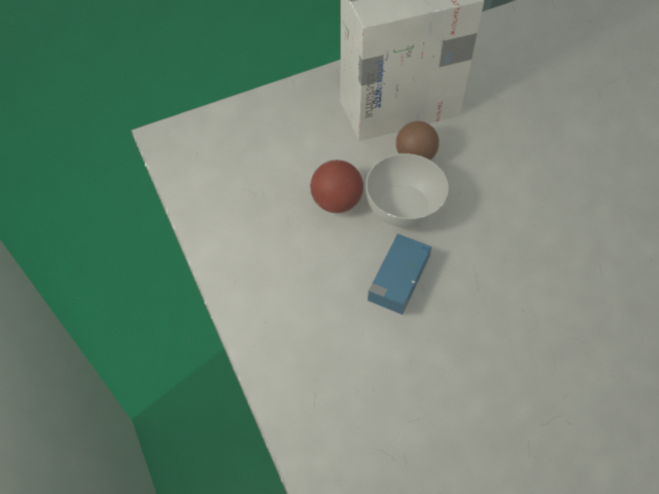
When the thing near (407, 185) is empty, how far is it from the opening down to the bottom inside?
Approximately 0.040 metres.

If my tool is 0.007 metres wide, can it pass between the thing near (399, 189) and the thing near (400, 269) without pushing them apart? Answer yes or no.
Yes.

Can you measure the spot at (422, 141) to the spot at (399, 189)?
Approximately 0.069 metres.

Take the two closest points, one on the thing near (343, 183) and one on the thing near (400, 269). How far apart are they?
Approximately 0.064 metres.

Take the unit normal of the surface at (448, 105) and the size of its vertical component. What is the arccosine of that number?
Approximately 90°.

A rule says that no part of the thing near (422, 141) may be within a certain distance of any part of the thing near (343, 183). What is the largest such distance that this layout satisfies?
Approximately 0.069 metres.

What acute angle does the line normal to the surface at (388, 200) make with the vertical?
Approximately 0°.

